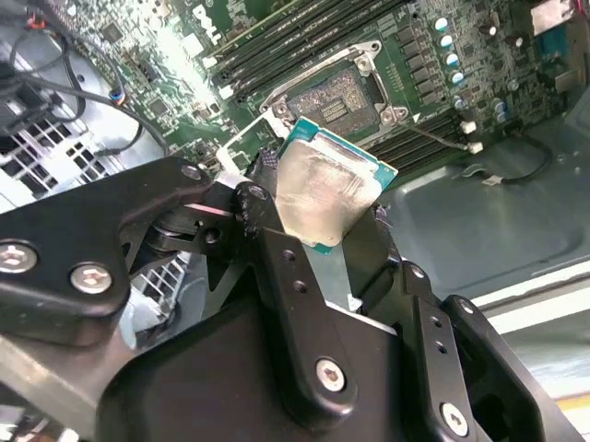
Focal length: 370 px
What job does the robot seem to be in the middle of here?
It seems to be installing or removing a processor on a computer's motherboard.

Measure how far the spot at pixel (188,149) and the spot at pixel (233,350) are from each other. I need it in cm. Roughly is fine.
Between the spot at pixel (188,149) and the spot at pixel (233,350), the distance is 27cm.

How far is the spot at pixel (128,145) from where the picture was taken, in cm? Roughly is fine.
The photo places the spot at pixel (128,145) at a depth of 32cm.

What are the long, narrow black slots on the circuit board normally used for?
Holding memory modules

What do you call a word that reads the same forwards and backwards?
A word that reads the same in both directions is called a palindrome.

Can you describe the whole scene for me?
A black mechanical gripper with visible screws holds a square chip with a silvery, smudged metal top. Behind it is a green circuit board with a metal-framed socket and long black slots, inside an open metal case. Dark cables run along the left side, and bare grey metal shows on the right.

